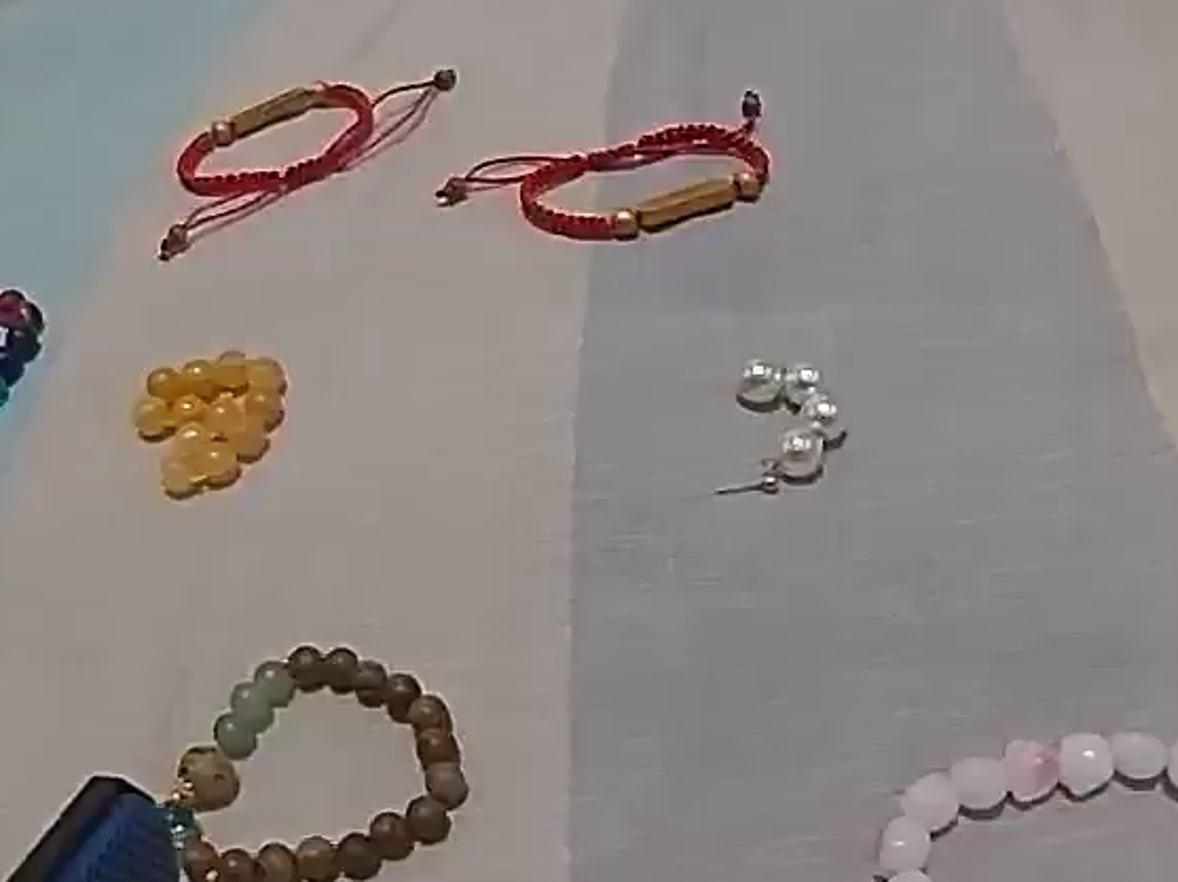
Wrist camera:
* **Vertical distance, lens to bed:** 227mm.
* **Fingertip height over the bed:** 109mm.
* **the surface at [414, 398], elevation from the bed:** 0mm.
